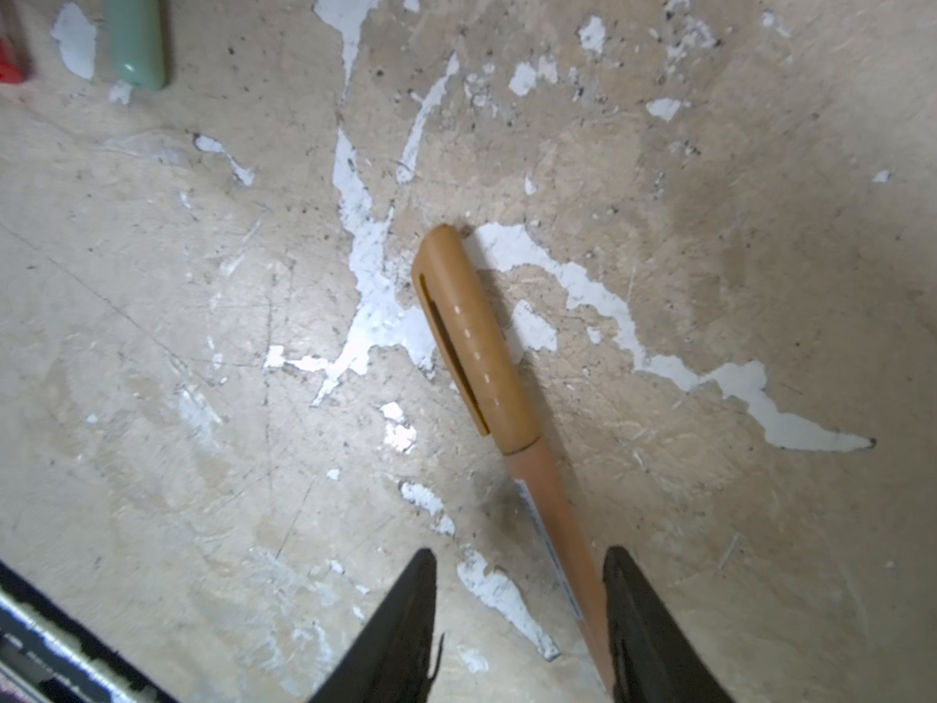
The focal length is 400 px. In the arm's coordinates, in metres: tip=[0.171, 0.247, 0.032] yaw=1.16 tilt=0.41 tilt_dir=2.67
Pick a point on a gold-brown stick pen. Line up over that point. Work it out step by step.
Gold-brown stick pen: pixel (560, 517)
Spot straight below the gripper: (516, 522)
Gap right in the image ≈ 0.012 m
Gap up in the image ≈ 0.007 m
Image right, in the arm's axes = (cos(yaw), sin(yaw)) = (cos(1.16), sin(1.16)) = (0.399, 0.917)
Image up, in the arm's axes = (-sin(yaw), cos(yaw)) = (-0.917, 0.399)
Move = gap right × image right + gap up × image up = 0.012 × (0.399, 0.917) + 0.007 × (-0.917, 0.399) = (-0.002, 0.014) m
Target = tip + move = (0.171, 0.247) + (-0.002, 0.014) = (0.169, 0.261) m
Distance to move = √((-0.002)² + 0.014²) = 0.014 m
Already lined up (within 0.02 m)? 0.014 < 0.02, so yes
